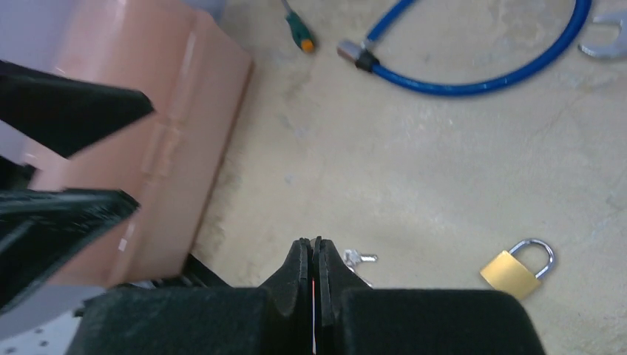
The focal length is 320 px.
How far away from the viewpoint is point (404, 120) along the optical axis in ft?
1.221

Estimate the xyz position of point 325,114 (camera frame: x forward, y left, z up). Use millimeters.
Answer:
(441, -9, 93)

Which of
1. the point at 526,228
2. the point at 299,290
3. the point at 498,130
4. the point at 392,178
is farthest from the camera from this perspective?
the point at 392,178

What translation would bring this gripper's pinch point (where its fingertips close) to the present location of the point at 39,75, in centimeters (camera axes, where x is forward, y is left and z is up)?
(3.3, 15.8, 8.7)

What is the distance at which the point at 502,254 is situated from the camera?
28.1 cm

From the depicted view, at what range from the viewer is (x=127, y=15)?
0.388 metres

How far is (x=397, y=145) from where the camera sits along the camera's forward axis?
1.215ft

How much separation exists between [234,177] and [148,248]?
164mm

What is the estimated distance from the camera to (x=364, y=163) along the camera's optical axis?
1.281 ft

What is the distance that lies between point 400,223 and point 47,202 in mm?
298

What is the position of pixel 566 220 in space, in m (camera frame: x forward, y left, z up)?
(0.267, -0.208, -0.033)

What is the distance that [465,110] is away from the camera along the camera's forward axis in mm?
334

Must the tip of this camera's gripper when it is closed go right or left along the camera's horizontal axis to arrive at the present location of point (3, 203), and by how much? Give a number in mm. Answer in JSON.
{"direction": "left", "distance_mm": 122}

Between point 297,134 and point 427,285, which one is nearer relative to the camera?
point 427,285

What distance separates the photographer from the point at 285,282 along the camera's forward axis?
0.286ft

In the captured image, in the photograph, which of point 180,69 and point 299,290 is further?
point 180,69

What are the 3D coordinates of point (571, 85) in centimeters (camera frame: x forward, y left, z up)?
(28.5, -22.7, 8.7)

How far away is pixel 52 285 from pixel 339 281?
1.620ft

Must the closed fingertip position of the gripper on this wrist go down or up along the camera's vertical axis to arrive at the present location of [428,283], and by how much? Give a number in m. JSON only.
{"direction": "down", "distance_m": 0.076}

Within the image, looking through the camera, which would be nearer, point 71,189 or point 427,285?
point 71,189

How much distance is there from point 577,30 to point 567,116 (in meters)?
0.079

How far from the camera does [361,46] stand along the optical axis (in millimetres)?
413

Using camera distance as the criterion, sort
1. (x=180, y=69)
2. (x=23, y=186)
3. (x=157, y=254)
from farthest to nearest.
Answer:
(x=157, y=254), (x=180, y=69), (x=23, y=186)

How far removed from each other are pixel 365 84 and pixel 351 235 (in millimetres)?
193

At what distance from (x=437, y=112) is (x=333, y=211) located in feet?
0.548

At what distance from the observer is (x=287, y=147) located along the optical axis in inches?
18.43

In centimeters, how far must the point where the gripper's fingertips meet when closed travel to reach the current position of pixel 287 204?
30.0
